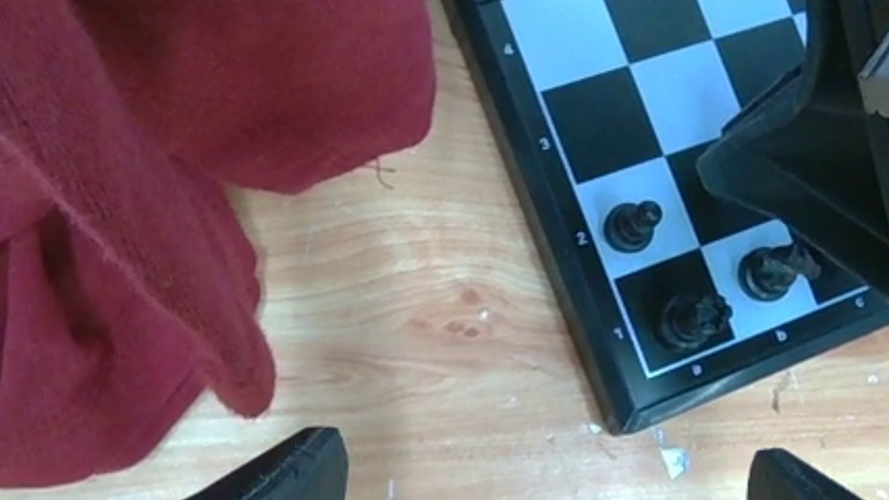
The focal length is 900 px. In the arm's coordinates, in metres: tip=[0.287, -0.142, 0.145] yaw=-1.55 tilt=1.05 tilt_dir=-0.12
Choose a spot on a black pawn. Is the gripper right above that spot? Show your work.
Black pawn: at (632, 220)
Spot straight below the gripper: (445, 473)
Gap right in the image ≈ 0.051 m
Gap up in the image ≈ 0.077 m
Image right, in the arm's axes = (cos(yaw), sin(yaw)) = (cos(-1.55), sin(-1.55)) = (0.021, -1.000)
Image up, in the arm's axes = (-sin(yaw), cos(yaw)) = (1.000, 0.021)
Move = gap right × image right + gap up × image up = 0.051 × (0.021, -1.000) + 0.077 × (1.000, 0.021) = (0.078, -0.049) m
Goal = tip + move = (0.287, -0.142) + (0.078, -0.049) = (0.365, -0.191) m
Length of the move = √(0.078² + (-0.049)²) = 0.092 m
Lined up (within 0.02 m)? 0.092 ≥ 0.02, so no
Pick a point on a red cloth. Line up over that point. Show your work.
Red cloth: at (113, 19)
Spot straight below the gripper: (445, 473)
Gap right in the image ≈ -0.071 m
Gap up in the image ≈ 0.064 m
Image right, in the arm's axes = (cos(yaw), sin(yaw)) = (cos(-1.55), sin(-1.55)) = (0.021, -1.000)
Image up, in the arm's axes = (-sin(yaw), cos(yaw)) = (1.000, 0.021)
Move = gap right × image right + gap up × image up = -0.071 × (0.021, -1.000) + 0.064 × (1.000, 0.021) = (0.063, 0.072) m
Goal = tip + move = (0.287, -0.142) + (0.063, 0.072) = (0.350, -0.070) m
Length of the move = √(0.063² + 0.072²) = 0.096 m
Lined up already (within 0.02 m)? 0.096 ≥ 0.02, so no
